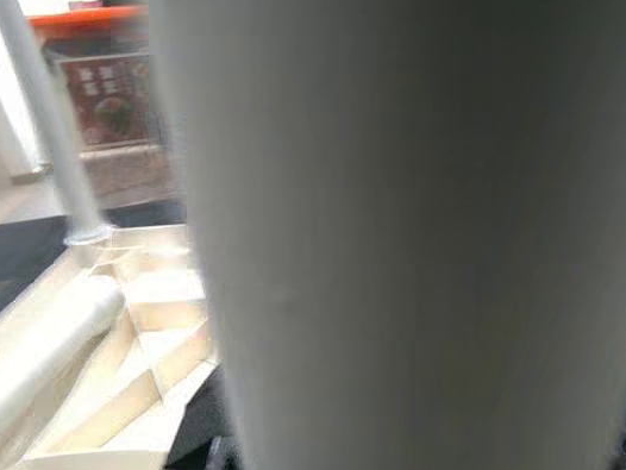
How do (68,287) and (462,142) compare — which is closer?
(462,142)

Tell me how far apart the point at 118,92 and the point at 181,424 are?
106.2 centimetres

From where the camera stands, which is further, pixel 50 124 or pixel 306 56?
pixel 50 124

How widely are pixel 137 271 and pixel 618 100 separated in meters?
0.494

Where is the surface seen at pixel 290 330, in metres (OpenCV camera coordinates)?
(-0.002, 0.011, 0.054)

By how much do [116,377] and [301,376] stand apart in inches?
14.25

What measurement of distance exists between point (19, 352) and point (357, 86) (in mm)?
445

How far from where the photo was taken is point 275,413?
0.060 metres

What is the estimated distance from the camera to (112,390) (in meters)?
0.358

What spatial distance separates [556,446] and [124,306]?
0.430 m

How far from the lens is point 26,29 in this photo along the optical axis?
1.472ft

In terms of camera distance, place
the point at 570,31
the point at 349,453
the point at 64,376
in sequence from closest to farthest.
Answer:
the point at 570,31 → the point at 349,453 → the point at 64,376

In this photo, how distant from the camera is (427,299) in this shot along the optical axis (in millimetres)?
48

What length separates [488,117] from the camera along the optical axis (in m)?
0.041

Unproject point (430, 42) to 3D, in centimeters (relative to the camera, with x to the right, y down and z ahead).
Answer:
(1.0, -1.6, 4.0)

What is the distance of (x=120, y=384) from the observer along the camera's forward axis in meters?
0.365

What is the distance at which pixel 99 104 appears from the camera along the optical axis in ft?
3.343

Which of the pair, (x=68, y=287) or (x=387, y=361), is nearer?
(x=387, y=361)

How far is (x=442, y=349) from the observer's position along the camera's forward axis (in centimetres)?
4.9

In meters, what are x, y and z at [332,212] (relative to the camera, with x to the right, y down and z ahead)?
(0.002, -0.002, 0.047)

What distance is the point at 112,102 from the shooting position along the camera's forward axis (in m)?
1.020

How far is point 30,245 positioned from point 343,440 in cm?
70.0

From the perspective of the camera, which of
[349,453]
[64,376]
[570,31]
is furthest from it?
[64,376]
